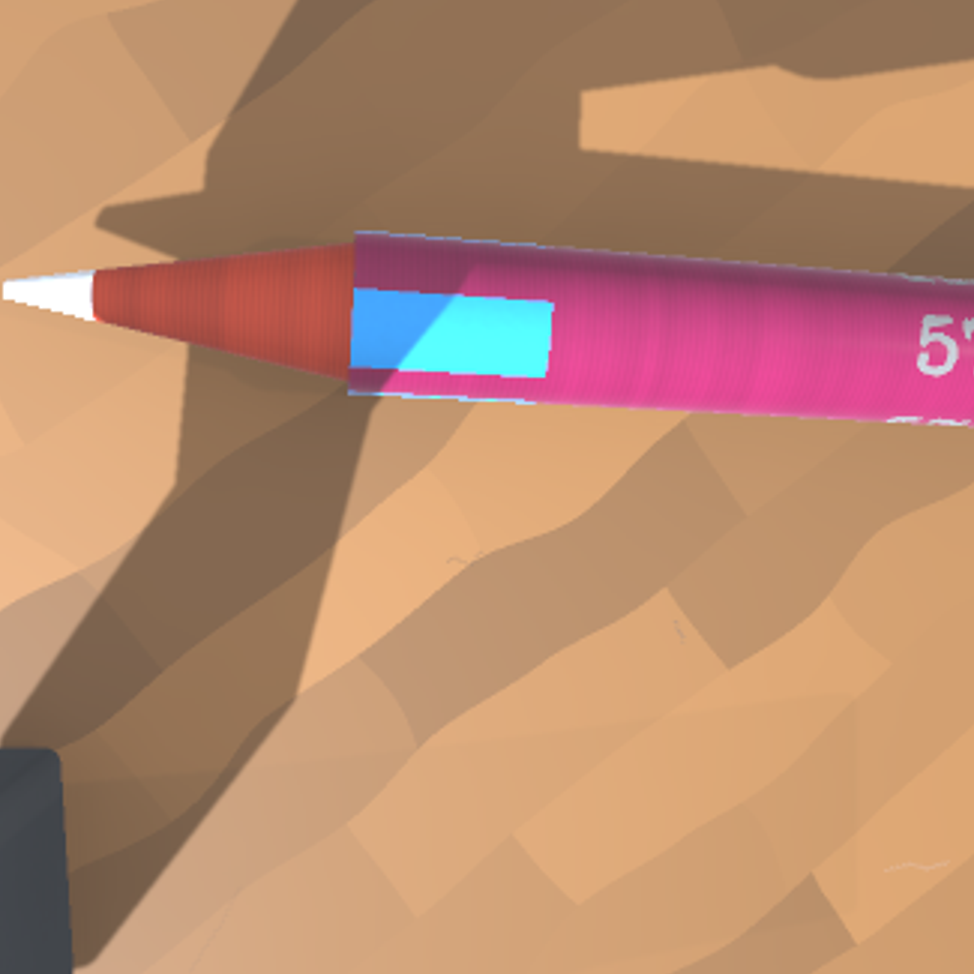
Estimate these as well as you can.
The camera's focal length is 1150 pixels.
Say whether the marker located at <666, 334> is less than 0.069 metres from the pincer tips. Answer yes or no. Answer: yes
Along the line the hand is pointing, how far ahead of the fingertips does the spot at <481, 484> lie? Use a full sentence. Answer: The forward distance from the fingertips along the gripper's axis to the spot at <481, 484> is 11 millimetres.
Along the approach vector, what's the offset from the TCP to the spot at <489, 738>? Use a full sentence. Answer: The gripper's remaining advance to be level with the spot at <489, 738> is 10 millimetres.
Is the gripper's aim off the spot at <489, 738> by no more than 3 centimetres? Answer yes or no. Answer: yes
